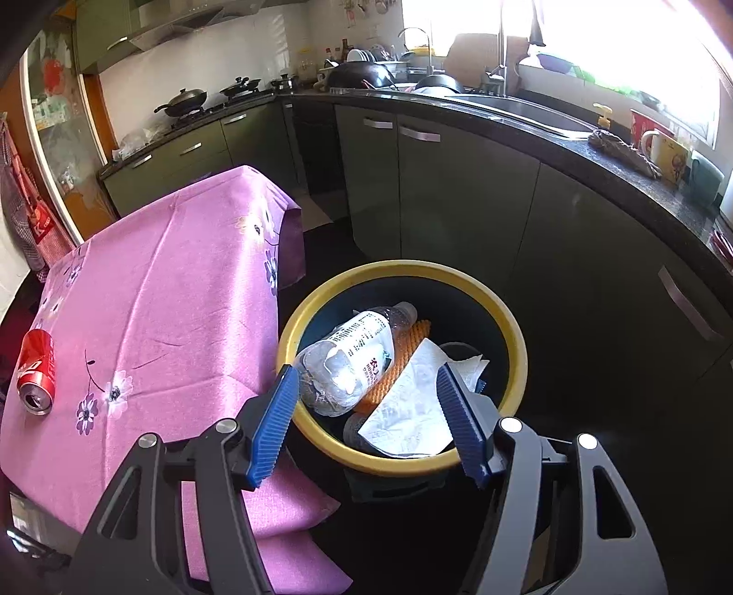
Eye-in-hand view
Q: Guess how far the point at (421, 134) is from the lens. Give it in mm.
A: 551 mm
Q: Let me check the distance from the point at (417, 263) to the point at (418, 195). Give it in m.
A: 0.462 m
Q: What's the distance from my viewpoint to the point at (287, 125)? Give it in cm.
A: 149.8 cm
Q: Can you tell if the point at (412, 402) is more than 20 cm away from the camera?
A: Yep
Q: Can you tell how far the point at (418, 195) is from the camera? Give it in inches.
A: 28.3 in
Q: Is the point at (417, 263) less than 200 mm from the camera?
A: Nope
